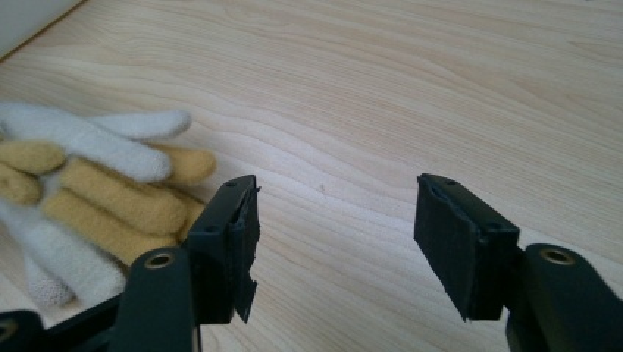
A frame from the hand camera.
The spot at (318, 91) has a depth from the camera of 24 centimeters.
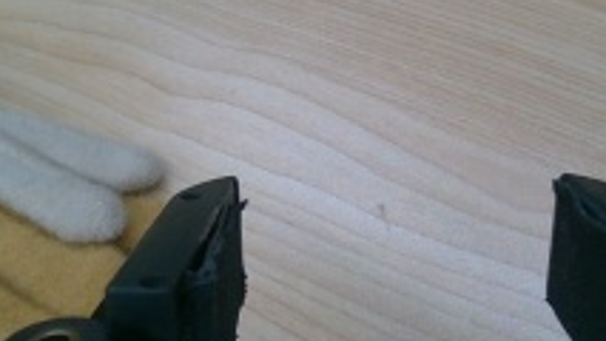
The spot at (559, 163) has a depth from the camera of 19 centimeters.
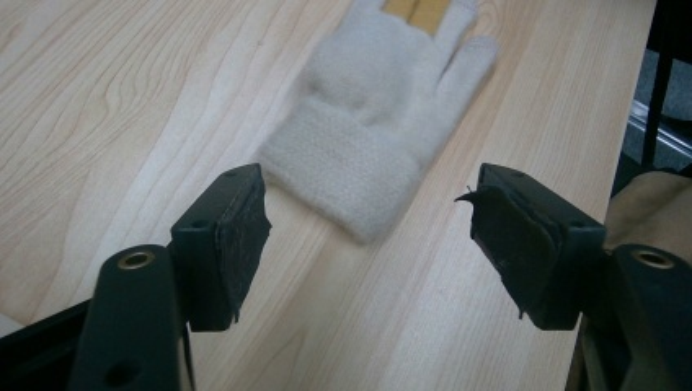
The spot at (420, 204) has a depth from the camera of 20 centimeters.
